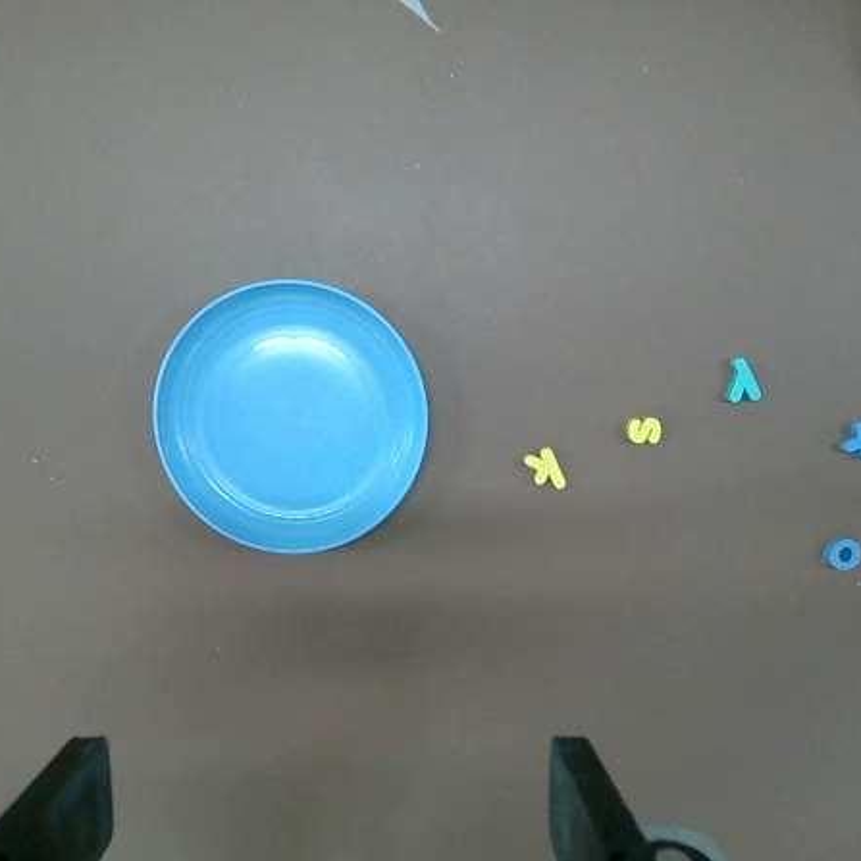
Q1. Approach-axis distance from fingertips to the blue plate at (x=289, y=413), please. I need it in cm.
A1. 39.6 cm along the approach axis.

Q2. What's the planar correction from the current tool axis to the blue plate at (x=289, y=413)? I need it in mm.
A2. Move 57 mm left and 70 mm up.

